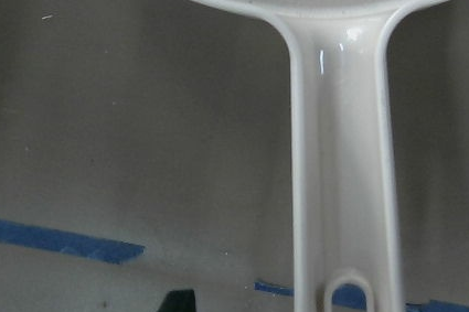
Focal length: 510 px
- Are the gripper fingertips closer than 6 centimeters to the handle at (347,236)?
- Yes.
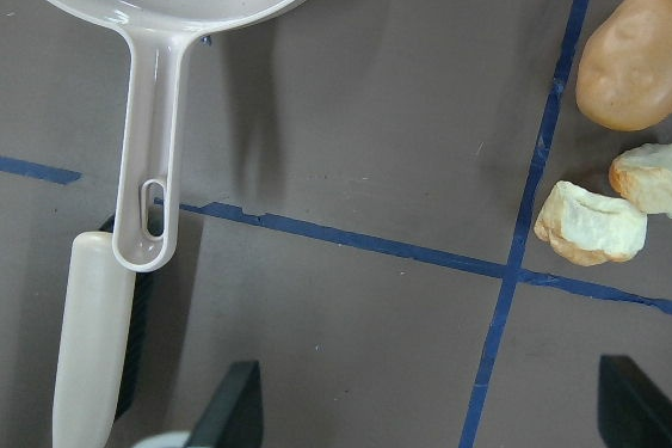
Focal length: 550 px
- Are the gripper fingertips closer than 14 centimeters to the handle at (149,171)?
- No.
